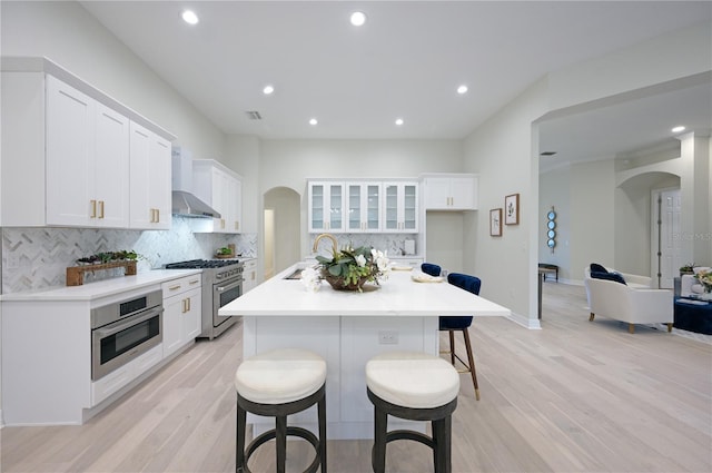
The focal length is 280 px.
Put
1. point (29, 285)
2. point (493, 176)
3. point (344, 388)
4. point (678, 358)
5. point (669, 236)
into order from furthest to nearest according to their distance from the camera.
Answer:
1. point (669, 236)
2. point (493, 176)
3. point (678, 358)
4. point (29, 285)
5. point (344, 388)

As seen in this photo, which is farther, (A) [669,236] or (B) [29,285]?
(A) [669,236]

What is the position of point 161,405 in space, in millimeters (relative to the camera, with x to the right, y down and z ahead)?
(-1496, 1303, 2156)

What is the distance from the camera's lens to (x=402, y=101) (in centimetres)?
422

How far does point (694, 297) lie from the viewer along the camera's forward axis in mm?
4238

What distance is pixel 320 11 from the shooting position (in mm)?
2527

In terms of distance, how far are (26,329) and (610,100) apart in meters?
5.84

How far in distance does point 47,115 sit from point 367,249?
7.63 feet

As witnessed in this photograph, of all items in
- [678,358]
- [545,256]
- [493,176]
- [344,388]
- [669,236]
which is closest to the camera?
[344,388]

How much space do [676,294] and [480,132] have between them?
432cm

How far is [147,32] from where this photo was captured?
2.79 m

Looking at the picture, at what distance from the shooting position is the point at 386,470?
1.57 m

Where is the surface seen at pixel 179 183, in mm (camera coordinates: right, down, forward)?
(-2208, -669, 3504)

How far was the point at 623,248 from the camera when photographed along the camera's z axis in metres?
6.91

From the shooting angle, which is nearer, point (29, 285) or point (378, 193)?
point (29, 285)

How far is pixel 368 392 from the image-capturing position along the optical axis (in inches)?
53.1

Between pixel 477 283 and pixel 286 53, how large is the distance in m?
3.09

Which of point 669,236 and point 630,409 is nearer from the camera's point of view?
point 630,409

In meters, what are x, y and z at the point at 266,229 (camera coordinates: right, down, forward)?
(-2.46, -0.18, 7.69)

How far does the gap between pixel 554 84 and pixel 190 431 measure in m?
5.07

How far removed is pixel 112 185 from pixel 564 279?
9.63 m

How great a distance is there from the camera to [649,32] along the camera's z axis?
2822 mm

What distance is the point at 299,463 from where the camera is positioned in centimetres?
160
